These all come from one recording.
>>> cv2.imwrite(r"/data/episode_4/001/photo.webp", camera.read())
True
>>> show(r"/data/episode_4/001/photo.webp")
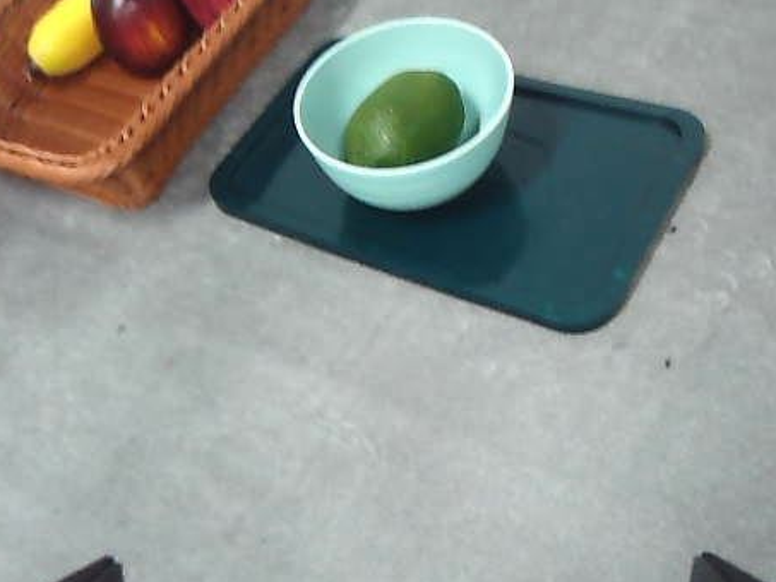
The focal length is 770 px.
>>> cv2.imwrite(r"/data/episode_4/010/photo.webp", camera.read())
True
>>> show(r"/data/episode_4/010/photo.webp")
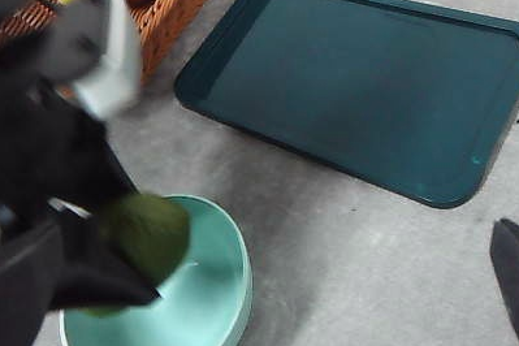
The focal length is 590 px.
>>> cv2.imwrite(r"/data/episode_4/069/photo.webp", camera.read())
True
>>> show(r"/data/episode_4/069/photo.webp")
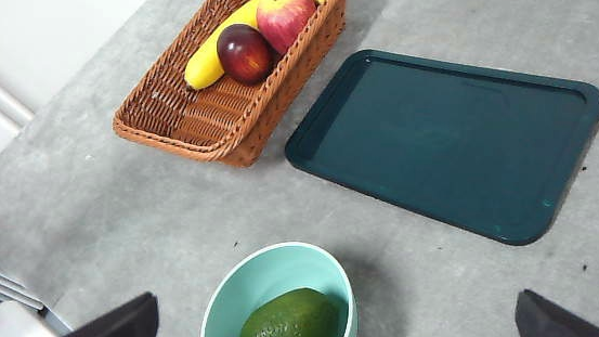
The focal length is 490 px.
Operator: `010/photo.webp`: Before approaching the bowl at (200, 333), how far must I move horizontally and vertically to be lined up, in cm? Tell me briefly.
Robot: Translate 4.8 cm left and 20.0 cm down.
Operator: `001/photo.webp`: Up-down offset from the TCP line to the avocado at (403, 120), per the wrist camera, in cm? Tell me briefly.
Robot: I'd say 5.9 cm up.
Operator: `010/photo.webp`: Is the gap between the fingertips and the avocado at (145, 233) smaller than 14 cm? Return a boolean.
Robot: false
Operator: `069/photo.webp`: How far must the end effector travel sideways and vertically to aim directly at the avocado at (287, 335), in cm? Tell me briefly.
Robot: 3.5 cm left and 14.7 cm down, roughly.
